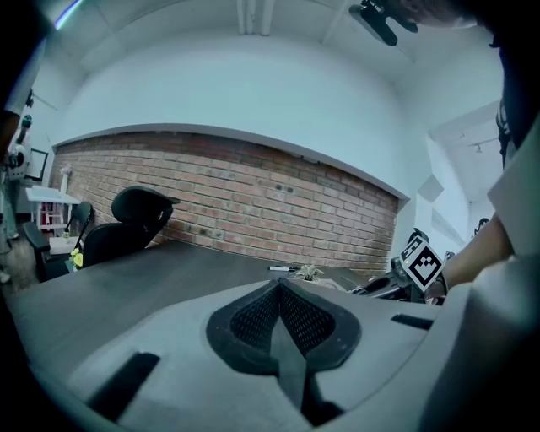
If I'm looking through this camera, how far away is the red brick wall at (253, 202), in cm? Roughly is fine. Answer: 72 cm
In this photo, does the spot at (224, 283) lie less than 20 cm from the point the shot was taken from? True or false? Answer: false
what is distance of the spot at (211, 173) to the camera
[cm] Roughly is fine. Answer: 68 cm
